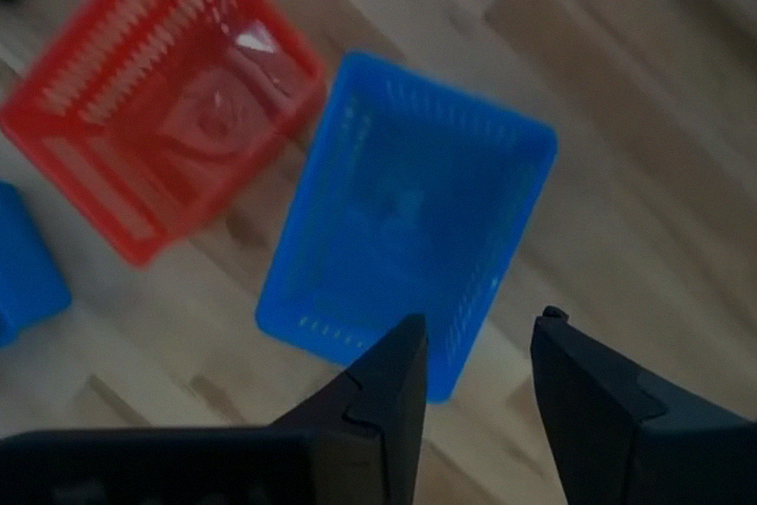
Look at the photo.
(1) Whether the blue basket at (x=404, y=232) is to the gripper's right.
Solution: No
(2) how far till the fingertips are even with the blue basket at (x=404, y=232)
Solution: 181 millimetres
